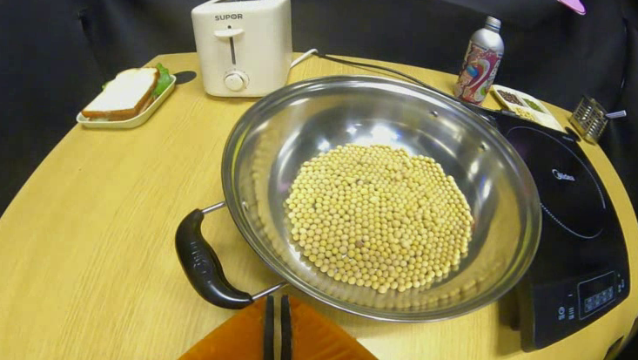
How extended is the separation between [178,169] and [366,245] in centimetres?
20.5

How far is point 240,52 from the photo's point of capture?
1.005ft

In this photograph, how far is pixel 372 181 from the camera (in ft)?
0.86

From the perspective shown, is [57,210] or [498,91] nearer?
[57,210]

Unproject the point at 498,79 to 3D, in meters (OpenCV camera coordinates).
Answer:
(0.521, -0.319, 0.626)

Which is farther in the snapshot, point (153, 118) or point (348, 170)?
point (153, 118)

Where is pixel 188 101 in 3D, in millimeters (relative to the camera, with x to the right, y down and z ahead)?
(-188, -132, 361)

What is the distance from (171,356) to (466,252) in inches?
9.84

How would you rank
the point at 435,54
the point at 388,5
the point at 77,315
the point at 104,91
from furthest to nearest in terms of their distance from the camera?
the point at 435,54, the point at 388,5, the point at 104,91, the point at 77,315

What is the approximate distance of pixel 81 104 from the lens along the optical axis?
500 millimetres

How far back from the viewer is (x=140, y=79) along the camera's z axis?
13.12 inches

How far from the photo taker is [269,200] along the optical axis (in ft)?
0.74

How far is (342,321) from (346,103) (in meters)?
0.23

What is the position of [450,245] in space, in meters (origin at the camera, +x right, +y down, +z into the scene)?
(0.115, 0.063, 0.216)

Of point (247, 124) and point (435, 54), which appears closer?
point (247, 124)

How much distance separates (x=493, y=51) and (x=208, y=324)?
1.732ft

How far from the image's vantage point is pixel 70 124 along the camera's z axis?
0.49 metres

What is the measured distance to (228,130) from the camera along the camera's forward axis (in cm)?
31.8

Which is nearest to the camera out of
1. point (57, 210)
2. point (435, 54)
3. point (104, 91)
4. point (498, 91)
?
point (57, 210)

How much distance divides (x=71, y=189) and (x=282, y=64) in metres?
0.33

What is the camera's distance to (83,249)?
18.1cm

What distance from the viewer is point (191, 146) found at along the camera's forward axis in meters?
0.29
